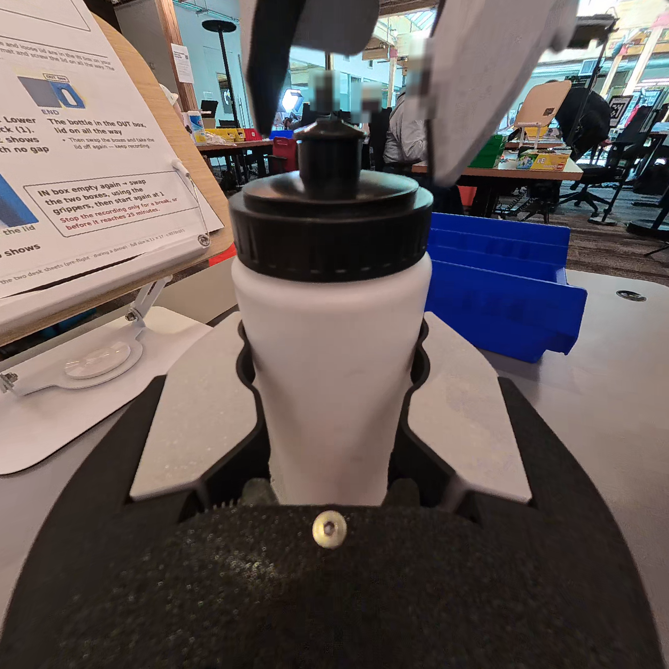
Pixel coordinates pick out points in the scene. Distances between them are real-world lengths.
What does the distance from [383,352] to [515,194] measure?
14.941 feet

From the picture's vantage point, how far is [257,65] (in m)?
0.101

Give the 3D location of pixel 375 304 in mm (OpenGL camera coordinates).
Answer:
(11, 8, -78)

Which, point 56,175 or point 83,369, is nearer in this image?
point 56,175

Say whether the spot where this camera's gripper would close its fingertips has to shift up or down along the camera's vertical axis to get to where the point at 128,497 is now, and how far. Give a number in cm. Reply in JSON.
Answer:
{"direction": "down", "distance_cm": 4.3}

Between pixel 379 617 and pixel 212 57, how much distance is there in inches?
289.26

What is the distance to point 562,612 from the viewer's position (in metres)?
0.041

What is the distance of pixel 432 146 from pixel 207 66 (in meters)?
7.174

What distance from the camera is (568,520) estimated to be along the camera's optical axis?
0.177ft

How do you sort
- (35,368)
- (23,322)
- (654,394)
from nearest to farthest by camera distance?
(23,322) → (654,394) → (35,368)

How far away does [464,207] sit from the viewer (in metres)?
2.864

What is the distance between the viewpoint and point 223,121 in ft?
14.368

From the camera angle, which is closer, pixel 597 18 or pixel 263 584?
pixel 263 584

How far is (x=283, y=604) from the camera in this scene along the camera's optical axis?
0.134 ft

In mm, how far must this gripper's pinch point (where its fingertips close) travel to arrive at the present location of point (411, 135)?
2051

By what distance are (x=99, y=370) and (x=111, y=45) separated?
31.9 centimetres

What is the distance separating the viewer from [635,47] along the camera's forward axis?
13.711 feet

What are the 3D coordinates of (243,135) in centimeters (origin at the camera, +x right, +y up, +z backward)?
(-89.3, 195.1, -275.0)

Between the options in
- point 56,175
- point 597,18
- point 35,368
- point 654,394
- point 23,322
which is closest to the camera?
point 23,322

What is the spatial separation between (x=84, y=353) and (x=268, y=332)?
1.222 ft

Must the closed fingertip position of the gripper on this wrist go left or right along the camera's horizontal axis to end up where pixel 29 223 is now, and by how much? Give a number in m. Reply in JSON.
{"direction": "left", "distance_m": 0.214}

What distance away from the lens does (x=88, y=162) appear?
0.765ft

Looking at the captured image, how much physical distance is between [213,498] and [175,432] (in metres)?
0.019

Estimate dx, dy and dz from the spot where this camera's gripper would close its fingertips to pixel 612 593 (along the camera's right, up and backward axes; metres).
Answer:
(0.046, -0.051, 0.098)

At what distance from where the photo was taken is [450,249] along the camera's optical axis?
47.6 centimetres

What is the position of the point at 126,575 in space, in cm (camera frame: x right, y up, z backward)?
(-3.3, -3.8, -4.4)

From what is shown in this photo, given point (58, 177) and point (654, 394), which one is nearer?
point (58, 177)
